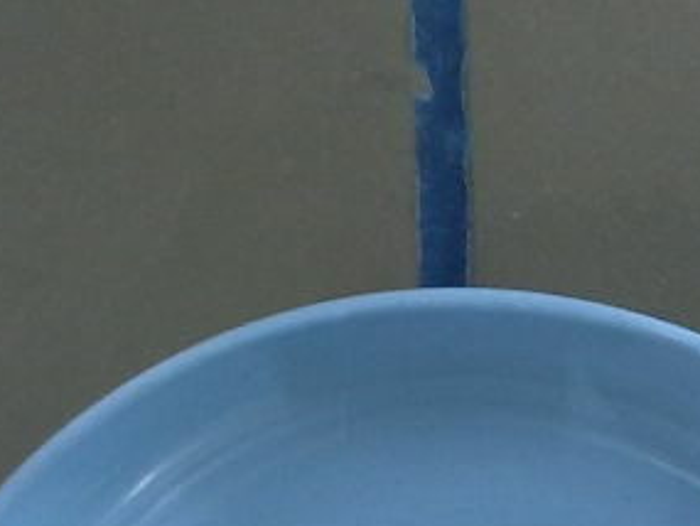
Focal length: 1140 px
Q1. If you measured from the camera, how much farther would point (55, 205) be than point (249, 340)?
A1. 39 millimeters

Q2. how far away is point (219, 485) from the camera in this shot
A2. 195 millimeters

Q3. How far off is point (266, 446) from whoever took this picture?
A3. 192 millimeters

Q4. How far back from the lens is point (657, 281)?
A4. 190 millimeters

